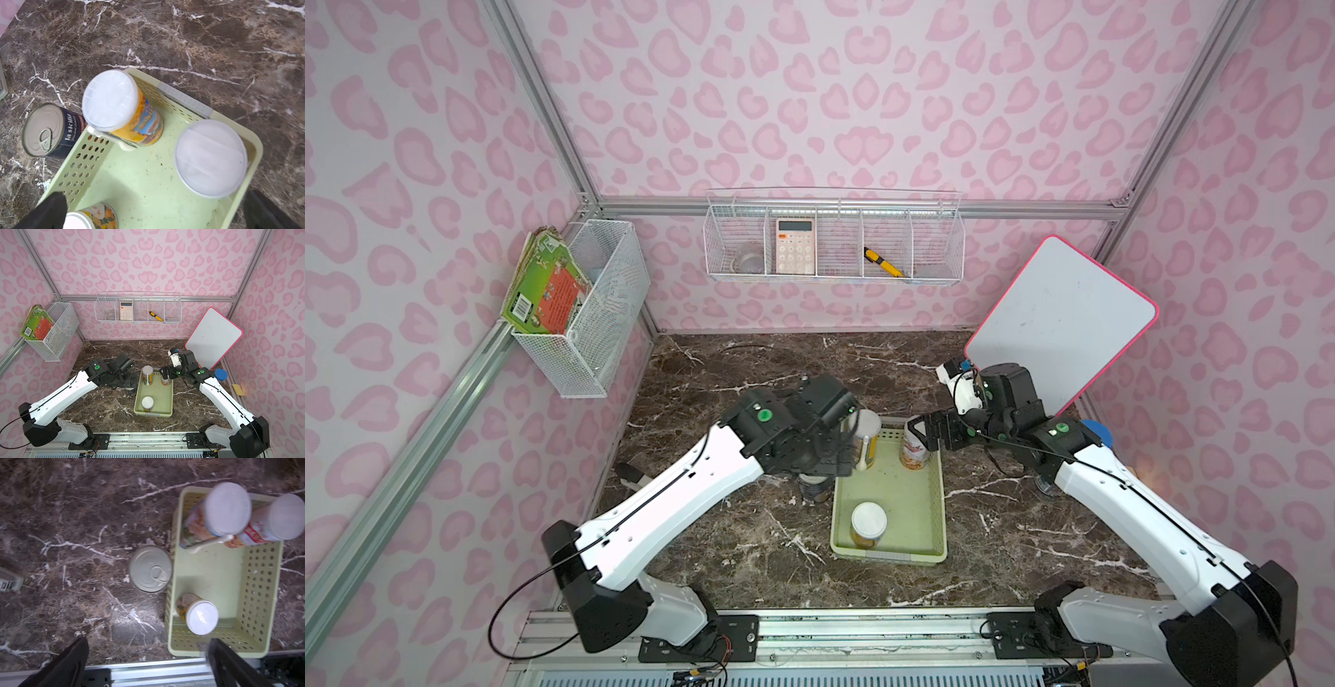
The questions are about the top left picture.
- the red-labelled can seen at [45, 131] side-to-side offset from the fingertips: left: 15.6 centimeters
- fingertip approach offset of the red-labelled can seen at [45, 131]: 15.7 centimeters
